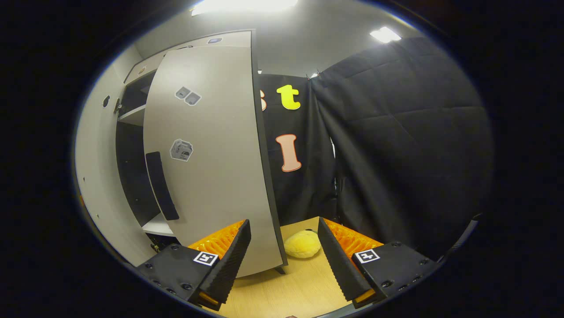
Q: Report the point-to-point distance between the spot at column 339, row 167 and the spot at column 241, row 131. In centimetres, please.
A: 96.4 cm.
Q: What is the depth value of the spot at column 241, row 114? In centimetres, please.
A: 27.0 cm.
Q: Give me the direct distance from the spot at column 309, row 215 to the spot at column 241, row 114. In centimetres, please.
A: 116.3 cm.
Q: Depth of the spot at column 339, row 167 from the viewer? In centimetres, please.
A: 106.6 cm.
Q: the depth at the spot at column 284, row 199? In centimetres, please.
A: 106.4 cm.
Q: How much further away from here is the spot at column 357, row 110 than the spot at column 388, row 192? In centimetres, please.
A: 11.0 cm.
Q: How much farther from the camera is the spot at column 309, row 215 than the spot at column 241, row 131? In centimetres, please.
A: 89.9 cm.
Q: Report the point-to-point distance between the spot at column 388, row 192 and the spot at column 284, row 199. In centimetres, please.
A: 75.6 cm.
